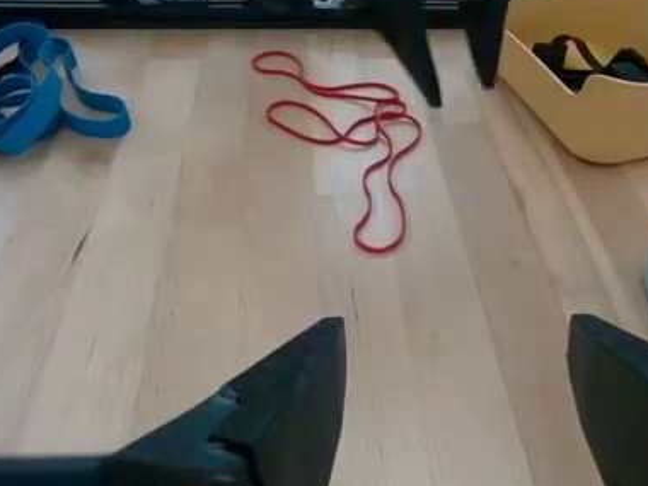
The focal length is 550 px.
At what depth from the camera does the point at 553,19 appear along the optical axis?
1.653ft

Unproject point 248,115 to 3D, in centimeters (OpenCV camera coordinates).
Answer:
(-5.9, -10.2, 45.8)

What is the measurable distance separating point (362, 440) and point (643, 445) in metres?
0.207

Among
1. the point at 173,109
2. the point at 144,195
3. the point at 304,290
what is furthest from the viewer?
the point at 173,109

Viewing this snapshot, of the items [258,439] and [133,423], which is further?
[133,423]

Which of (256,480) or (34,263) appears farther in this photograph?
(34,263)

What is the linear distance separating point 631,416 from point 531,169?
0.357m

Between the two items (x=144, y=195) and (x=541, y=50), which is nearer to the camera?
(x=144, y=195)

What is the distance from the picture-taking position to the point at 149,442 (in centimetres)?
6.5

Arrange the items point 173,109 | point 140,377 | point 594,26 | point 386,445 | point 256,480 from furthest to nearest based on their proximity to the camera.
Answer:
point 594,26, point 173,109, point 140,377, point 386,445, point 256,480

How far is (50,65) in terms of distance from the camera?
0.457m

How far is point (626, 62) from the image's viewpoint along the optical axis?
434 millimetres

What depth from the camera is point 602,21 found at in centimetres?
49.4

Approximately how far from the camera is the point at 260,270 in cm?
34.4

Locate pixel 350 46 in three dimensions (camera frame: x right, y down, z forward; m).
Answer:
(0.027, -0.188, 0.537)

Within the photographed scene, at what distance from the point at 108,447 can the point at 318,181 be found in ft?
0.699

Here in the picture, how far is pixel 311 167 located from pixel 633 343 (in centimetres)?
34.1

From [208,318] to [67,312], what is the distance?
0.078 metres

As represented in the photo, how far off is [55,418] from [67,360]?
33 mm

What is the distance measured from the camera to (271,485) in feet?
0.222

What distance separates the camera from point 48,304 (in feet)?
1.087

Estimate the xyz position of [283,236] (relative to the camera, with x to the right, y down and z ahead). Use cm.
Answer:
(-2.4, -0.4, 36.3)

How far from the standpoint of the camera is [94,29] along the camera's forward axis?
1.844 ft
